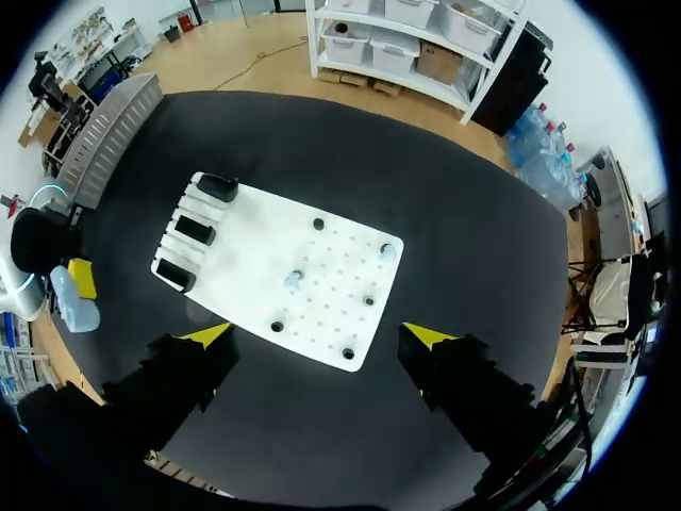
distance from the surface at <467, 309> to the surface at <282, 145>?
32.6 centimetres
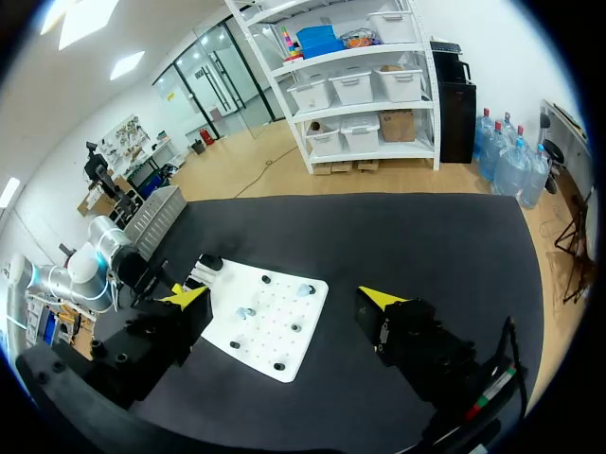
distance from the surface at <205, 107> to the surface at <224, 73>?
150.7 centimetres
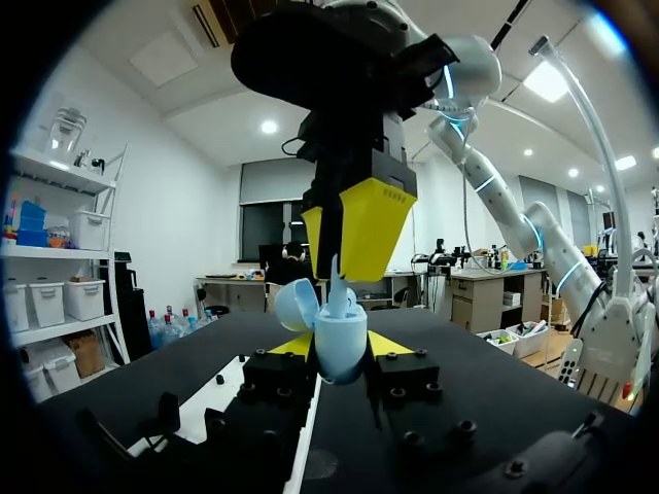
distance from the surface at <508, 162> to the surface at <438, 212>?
166.1 centimetres
